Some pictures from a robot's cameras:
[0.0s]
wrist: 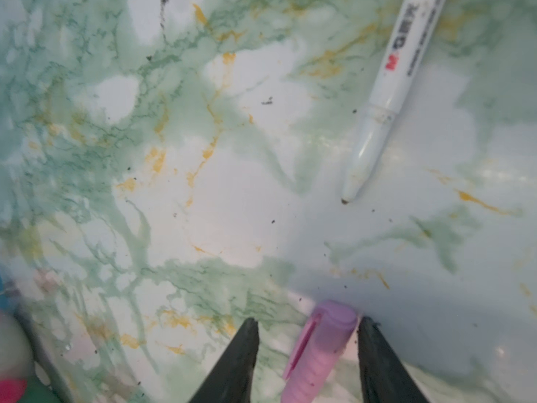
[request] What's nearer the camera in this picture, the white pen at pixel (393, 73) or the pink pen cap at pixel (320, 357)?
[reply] The white pen
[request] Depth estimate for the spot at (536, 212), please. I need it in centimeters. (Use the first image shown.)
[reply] 5.6 centimeters
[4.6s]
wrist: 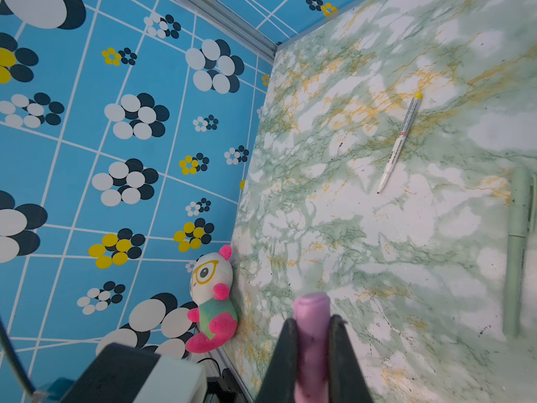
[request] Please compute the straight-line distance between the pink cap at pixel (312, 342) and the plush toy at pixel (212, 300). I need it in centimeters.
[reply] 51.3 centimeters
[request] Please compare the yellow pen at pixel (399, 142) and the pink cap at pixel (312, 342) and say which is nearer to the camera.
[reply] The pink cap
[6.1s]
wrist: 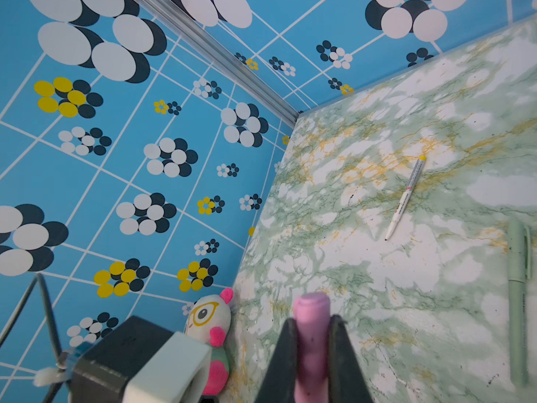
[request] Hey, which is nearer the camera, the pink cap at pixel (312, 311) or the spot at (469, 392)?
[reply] The pink cap at pixel (312, 311)
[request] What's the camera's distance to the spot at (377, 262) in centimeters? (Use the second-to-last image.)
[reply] 29.9 centimeters
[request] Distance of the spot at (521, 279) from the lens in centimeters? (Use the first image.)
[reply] 6.1 centimeters
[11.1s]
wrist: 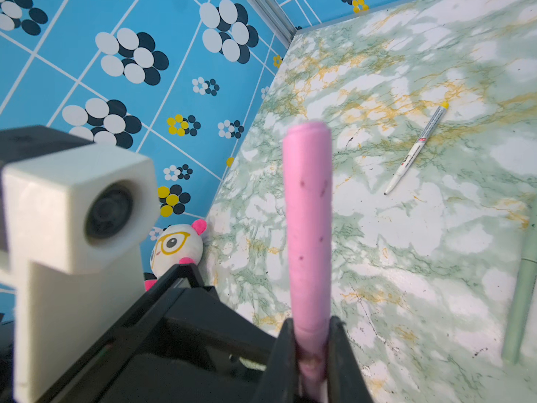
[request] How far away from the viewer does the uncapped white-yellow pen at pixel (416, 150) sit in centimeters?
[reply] 27.6 centimeters
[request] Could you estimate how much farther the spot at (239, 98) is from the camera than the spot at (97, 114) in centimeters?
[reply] 13.7 centimeters
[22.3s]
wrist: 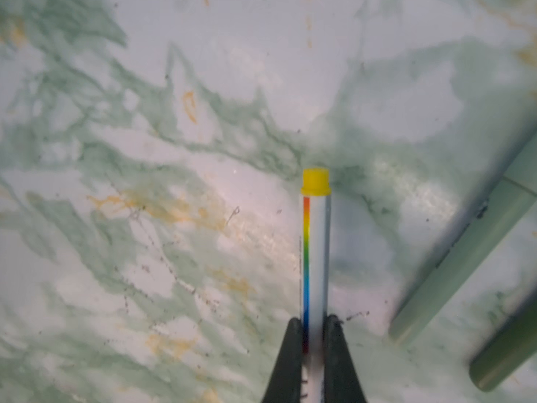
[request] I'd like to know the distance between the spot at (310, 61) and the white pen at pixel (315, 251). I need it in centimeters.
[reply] 6.6 centimeters
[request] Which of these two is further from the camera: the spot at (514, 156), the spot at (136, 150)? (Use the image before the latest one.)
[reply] The spot at (136, 150)
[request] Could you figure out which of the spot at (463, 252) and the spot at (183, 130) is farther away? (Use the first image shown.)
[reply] The spot at (183, 130)
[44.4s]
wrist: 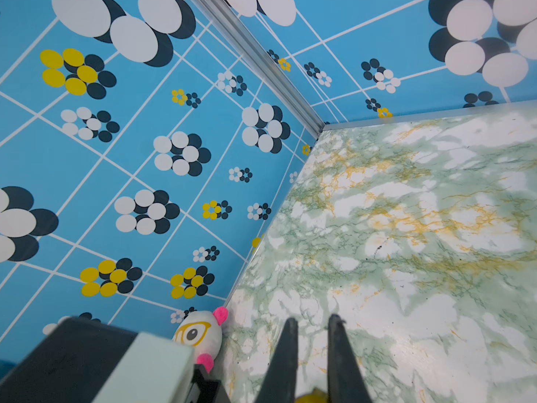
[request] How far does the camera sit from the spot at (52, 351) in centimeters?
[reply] 9.1 centimeters
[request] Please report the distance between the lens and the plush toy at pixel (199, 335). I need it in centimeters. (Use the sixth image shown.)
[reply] 52.5 centimeters
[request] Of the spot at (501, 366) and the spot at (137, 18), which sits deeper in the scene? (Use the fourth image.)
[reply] The spot at (137, 18)
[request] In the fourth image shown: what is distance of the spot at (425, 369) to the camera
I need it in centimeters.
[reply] 21.6 centimeters
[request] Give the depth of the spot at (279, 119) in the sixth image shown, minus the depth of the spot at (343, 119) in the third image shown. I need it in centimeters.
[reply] 15.4 centimeters
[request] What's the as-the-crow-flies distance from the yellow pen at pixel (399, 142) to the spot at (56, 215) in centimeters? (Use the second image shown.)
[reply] 64.9 centimeters
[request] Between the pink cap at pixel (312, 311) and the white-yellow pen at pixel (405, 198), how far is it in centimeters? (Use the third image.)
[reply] 30.6 centimeters
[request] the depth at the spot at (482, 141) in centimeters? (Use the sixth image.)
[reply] 31.7 centimeters
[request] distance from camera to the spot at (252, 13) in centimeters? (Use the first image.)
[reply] 9.2 centimeters
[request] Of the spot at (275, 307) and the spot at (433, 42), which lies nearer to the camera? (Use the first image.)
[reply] The spot at (433, 42)
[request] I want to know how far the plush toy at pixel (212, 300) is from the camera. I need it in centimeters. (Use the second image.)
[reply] 55.7 centimeters
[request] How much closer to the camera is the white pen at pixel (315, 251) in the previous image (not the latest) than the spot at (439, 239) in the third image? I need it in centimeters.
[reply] 19.4 centimeters
